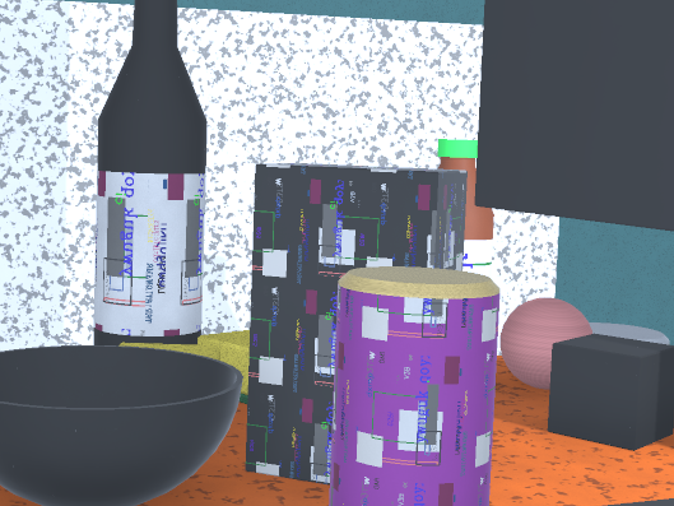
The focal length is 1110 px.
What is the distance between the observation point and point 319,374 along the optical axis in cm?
57.1

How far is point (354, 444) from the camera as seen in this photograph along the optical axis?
446mm

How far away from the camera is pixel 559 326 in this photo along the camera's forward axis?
80.1 centimetres

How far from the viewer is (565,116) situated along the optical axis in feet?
2.091

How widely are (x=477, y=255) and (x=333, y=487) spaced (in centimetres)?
38.6

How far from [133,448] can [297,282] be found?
134 mm

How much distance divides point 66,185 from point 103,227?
0.367 m

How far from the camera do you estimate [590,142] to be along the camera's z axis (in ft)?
2.025

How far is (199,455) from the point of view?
512mm

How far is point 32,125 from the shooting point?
108.2 cm

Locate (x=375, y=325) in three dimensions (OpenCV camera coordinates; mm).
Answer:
(15, 28, 436)

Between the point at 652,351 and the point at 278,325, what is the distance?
247mm

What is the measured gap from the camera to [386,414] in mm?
437

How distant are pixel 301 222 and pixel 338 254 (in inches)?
1.00

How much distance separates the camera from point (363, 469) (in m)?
0.444

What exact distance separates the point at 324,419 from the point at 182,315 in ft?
0.705

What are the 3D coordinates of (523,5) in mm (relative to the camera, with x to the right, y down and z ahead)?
(111, -148, 673)

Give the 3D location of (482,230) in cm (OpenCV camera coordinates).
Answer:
(10.5, -1.7, 82.2)
